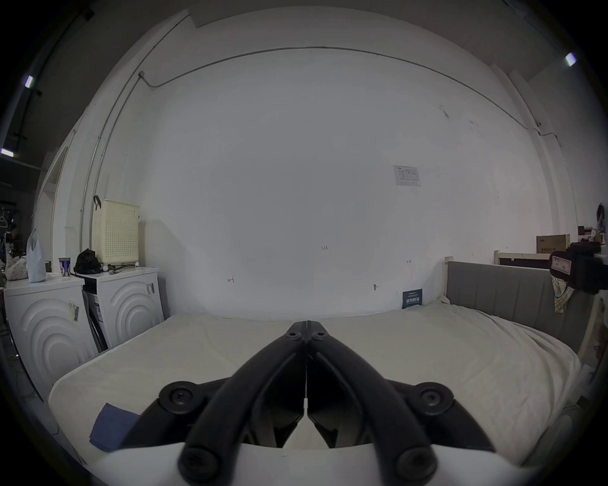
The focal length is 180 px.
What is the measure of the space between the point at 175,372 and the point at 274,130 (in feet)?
5.11

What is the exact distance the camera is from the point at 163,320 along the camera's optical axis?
1038mm

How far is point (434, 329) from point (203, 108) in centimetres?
240.4

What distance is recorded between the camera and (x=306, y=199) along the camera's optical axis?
1.17 meters

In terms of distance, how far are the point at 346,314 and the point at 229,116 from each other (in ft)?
5.90

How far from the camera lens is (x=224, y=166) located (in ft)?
3.89

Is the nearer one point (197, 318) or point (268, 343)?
point (268, 343)

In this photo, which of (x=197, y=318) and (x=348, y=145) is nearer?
(x=197, y=318)

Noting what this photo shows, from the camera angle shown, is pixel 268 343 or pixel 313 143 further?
pixel 313 143

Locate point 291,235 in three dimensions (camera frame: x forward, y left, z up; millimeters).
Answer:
(1165, 86, 53)

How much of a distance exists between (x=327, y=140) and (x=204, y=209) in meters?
1.04

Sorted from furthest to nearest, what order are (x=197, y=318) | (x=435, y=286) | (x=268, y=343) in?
(x=435, y=286)
(x=197, y=318)
(x=268, y=343)

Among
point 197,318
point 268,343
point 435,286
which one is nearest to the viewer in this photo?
point 268,343

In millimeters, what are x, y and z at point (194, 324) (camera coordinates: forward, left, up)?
(907, 675, -495)

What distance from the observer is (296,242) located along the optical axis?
1.16m

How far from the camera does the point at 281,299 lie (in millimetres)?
1150

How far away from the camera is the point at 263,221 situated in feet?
3.84

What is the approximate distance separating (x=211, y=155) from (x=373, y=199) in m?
1.27

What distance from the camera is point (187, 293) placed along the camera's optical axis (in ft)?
3.83

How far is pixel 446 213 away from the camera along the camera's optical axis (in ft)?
3.79

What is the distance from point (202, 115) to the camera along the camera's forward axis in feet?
3.94

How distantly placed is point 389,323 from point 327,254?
0.58m

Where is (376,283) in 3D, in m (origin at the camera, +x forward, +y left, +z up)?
(1.148, -0.493, -0.270)
